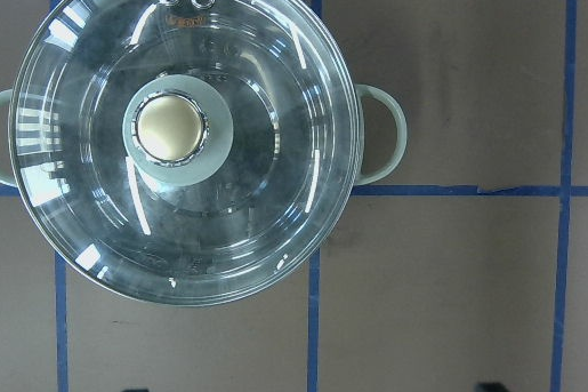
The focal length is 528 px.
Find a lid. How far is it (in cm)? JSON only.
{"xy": [256, 214], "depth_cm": 43.2}
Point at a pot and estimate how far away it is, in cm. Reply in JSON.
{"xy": [401, 133], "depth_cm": 36.6}
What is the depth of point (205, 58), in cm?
41.9
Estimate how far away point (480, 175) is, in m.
0.499
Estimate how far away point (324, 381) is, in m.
0.515
